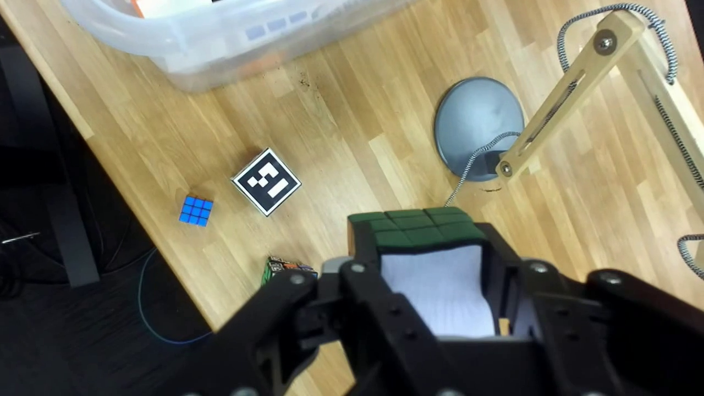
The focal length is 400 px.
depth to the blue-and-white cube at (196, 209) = 18 inches
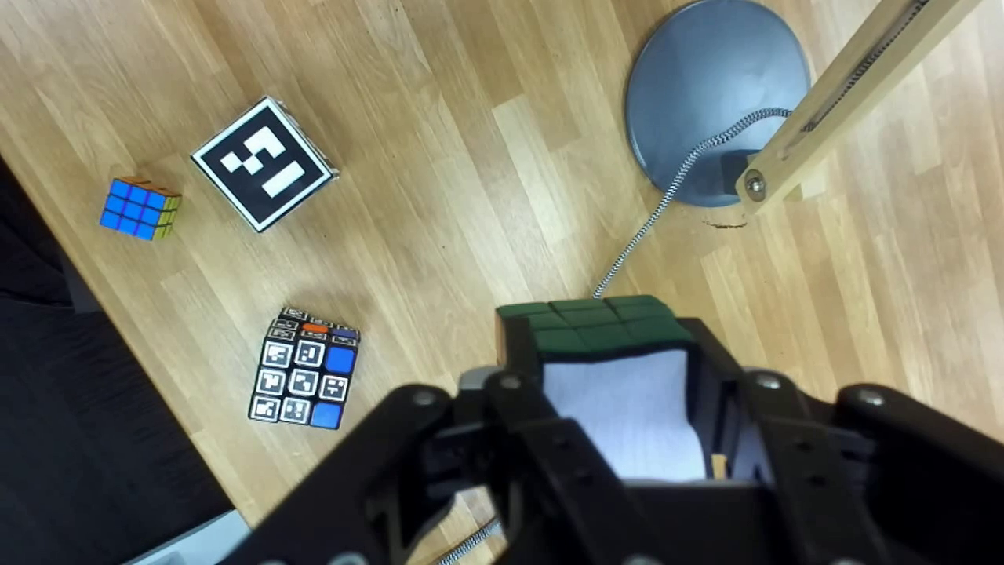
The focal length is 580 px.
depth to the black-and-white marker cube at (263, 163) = 13 inches
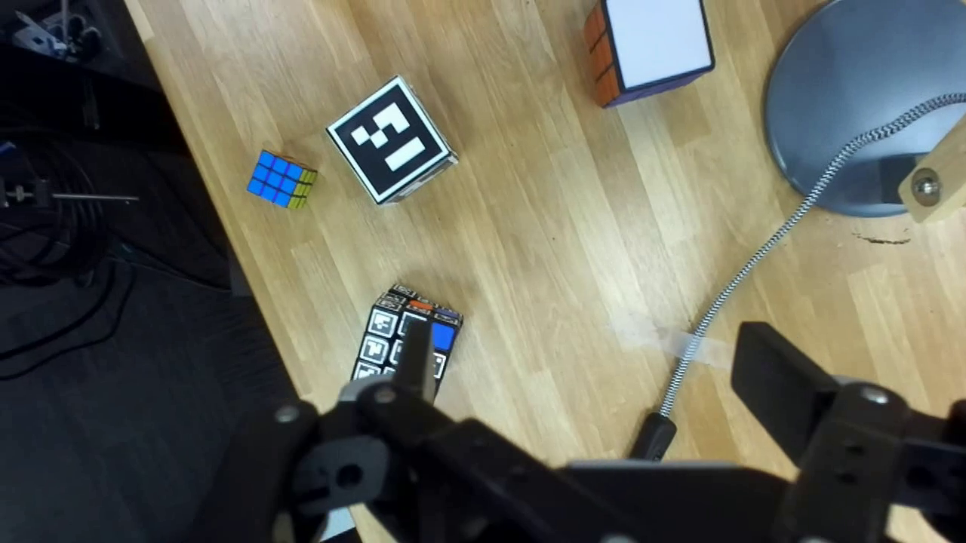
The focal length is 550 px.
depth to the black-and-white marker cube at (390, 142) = 13 inches
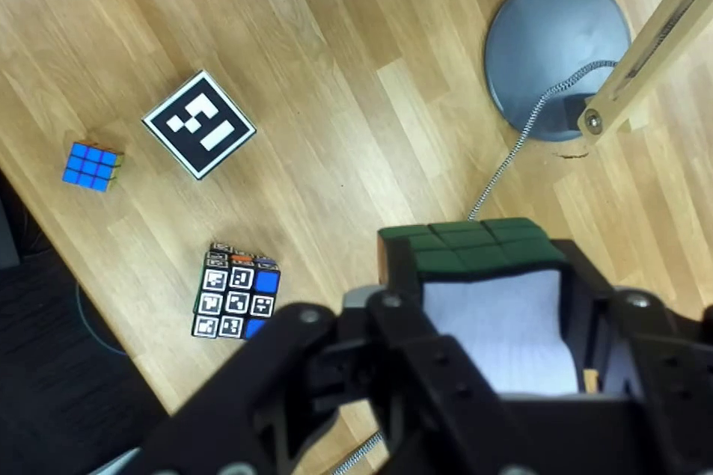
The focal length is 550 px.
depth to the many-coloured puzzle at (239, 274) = 16 inches
